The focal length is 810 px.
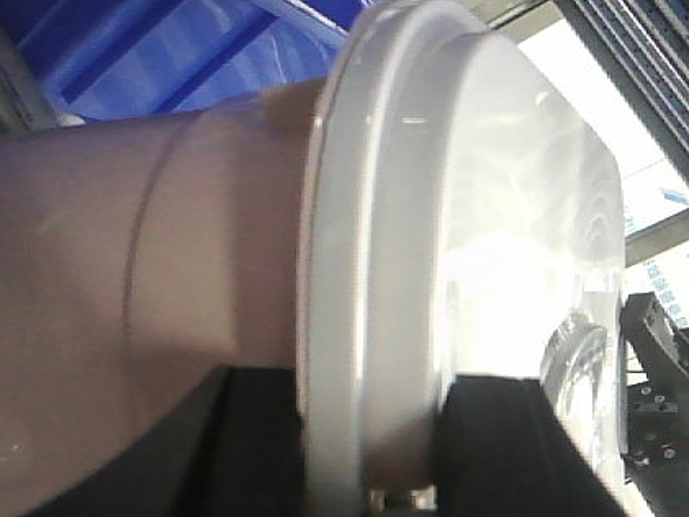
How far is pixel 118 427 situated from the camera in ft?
0.411

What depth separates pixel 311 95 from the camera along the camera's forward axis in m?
0.142

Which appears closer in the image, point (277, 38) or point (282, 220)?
point (282, 220)

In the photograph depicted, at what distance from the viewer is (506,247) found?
139 millimetres

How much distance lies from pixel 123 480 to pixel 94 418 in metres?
0.044

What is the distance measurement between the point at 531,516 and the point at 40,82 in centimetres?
57.2

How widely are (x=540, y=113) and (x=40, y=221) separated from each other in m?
0.092

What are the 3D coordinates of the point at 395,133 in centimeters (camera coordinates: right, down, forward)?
(0.7, -1.7, 11.2)

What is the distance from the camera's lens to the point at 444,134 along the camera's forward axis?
11.5 centimetres

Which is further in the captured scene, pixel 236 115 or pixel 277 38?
pixel 277 38

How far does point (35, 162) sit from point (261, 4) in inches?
17.72

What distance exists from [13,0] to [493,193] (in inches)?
21.64

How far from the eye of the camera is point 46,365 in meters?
0.129

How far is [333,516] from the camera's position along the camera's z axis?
10.5 cm

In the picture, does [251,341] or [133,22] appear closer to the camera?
[251,341]

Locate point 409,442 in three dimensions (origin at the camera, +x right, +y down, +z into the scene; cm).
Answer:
(0.9, 2.4, 10.6)

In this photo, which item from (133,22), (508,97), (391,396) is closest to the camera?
(391,396)

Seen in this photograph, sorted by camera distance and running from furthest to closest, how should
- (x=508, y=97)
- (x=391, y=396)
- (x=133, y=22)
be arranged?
(x=133, y=22), (x=508, y=97), (x=391, y=396)

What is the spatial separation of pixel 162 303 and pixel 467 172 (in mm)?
50

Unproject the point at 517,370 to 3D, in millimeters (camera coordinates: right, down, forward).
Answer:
(30, 20, 142)

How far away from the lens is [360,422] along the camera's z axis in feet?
0.343

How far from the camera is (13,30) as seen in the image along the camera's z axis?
1.932 ft

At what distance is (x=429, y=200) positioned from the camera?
0.367 ft
